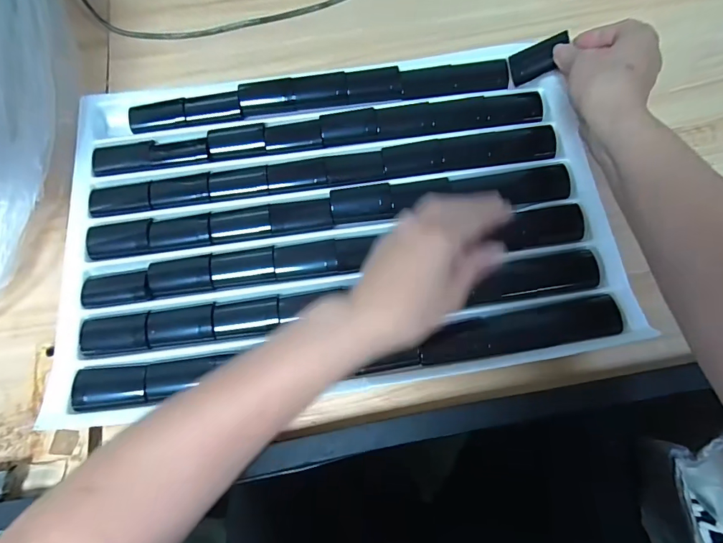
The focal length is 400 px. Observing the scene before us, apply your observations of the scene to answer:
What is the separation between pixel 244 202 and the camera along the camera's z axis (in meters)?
0.39

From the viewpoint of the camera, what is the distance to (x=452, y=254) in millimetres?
285

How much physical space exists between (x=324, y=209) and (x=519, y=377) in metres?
0.24

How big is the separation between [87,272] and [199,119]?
0.608 ft

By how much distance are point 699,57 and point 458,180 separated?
325 millimetres

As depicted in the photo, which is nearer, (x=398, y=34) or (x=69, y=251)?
(x=69, y=251)

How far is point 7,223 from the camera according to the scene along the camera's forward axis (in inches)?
13.68

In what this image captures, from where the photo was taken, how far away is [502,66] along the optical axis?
1.405 ft

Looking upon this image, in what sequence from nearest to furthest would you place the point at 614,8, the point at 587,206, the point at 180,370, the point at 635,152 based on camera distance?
the point at 635,152 < the point at 180,370 < the point at 587,206 < the point at 614,8

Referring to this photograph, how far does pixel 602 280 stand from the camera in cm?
36.1

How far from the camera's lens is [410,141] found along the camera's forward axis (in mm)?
406

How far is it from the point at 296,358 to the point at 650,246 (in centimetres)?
25.6

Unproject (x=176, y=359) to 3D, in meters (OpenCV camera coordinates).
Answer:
(-0.159, 0.076, 0.346)

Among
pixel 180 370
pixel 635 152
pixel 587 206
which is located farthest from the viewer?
pixel 587 206

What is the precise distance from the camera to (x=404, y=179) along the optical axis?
38.8 centimetres

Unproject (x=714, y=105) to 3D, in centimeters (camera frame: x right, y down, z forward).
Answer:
(38.4, -18.0, 43.6)

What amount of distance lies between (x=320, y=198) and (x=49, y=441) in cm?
31.3

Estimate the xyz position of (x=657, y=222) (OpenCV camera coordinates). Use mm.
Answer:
(199, -33, 269)

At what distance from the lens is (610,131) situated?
303 millimetres

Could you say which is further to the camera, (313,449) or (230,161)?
(230,161)

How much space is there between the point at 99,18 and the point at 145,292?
353 millimetres

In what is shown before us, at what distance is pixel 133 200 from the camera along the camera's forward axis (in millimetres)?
390
